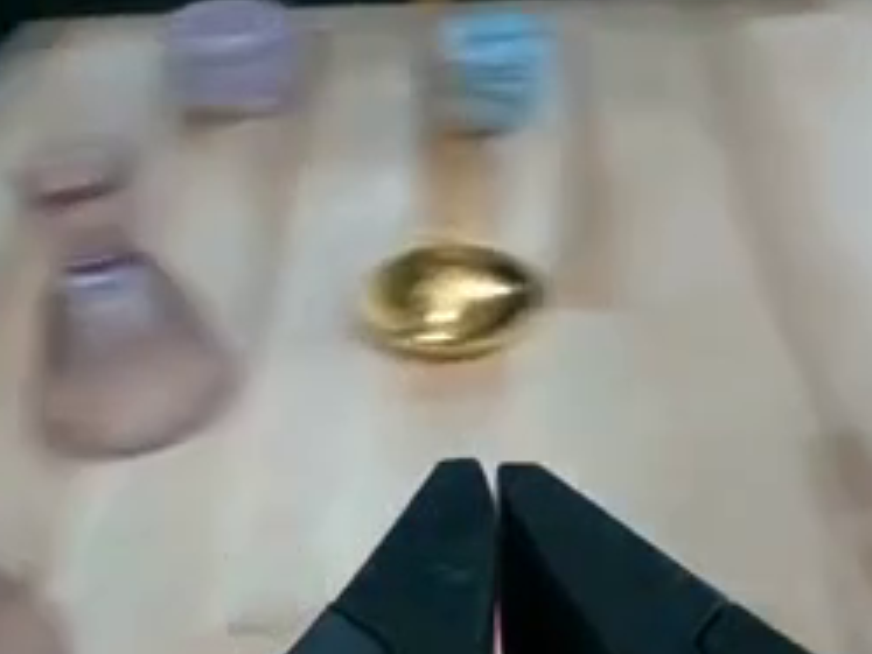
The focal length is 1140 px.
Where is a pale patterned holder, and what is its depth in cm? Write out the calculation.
Pixel: (236, 40)
Opposite edges: (166, 57), (302, 57)
Span in pixels = 302 - 166 = 136 px
Actual span ≈ 6.3 cm
Depth = focal length * actual span / span in pixels = 1140 * 6.3 / 136 = 52.8 cm
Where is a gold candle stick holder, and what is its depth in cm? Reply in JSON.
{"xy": [453, 295], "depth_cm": 40.8}
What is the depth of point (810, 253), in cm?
42.8
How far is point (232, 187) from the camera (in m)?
0.494
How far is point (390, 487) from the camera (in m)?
0.350
